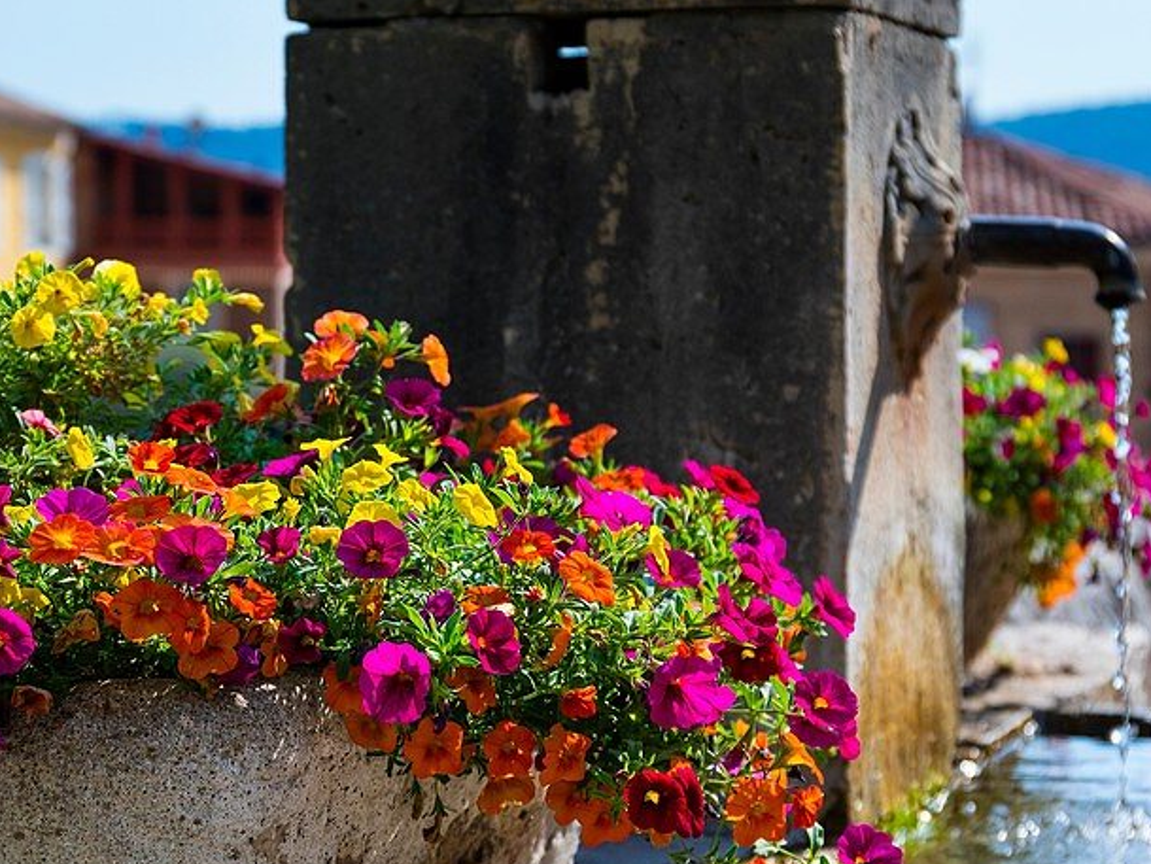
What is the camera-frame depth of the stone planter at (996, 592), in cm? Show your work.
Edges: (974, 504), (970, 661)
True size parallel to the image plane ≈ 31.0 cm
Apparent size = √((974 - 970)² + (661 - 504)²) = 157 px
Focal length ≈ 2760 px
Depth = focal length · true size / apparent size = 2760 · 31.0 / 157 = 545.0 cm
